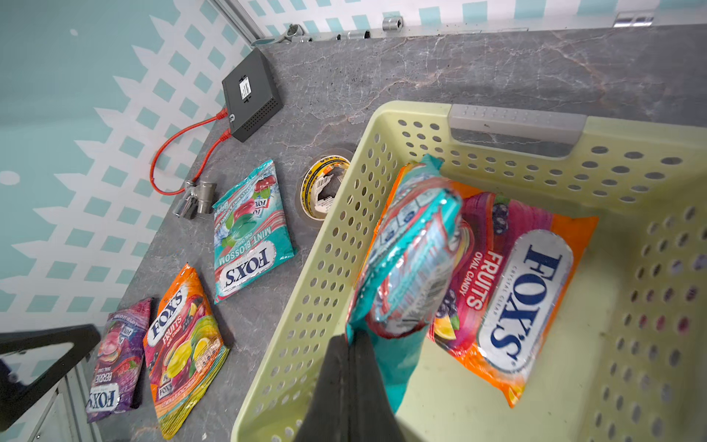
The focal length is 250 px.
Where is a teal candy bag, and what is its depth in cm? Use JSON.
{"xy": [408, 266], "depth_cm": 8.3}
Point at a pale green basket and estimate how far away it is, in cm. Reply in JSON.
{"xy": [619, 375], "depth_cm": 14.4}
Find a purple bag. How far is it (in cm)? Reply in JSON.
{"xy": [121, 352], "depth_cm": 39.0}
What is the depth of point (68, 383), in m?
0.48
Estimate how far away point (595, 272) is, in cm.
18.3
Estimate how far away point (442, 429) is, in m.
0.20
